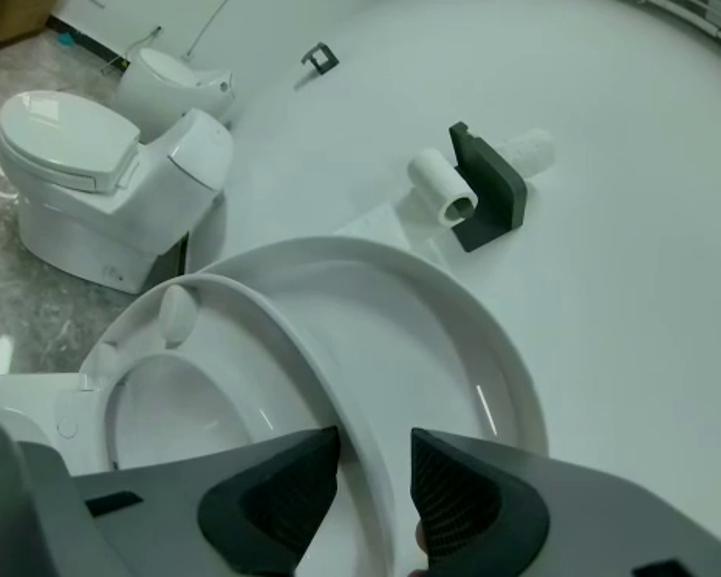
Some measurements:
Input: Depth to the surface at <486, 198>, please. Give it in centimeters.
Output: 33.0 cm.
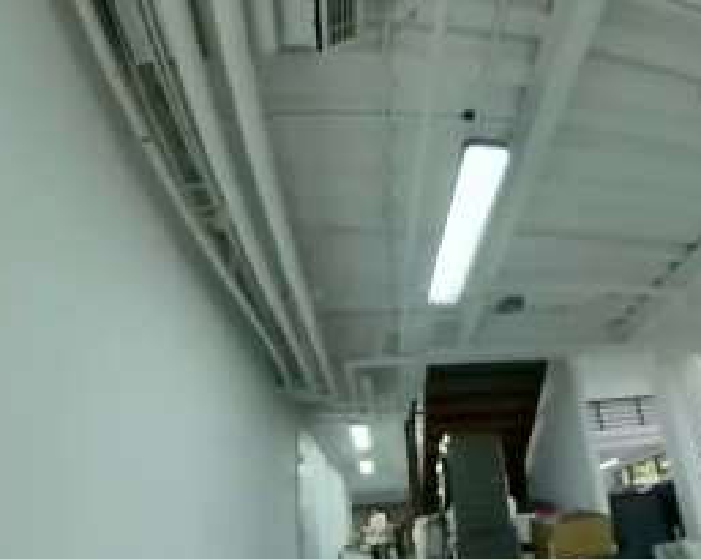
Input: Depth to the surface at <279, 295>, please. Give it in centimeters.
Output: 247.3 cm.
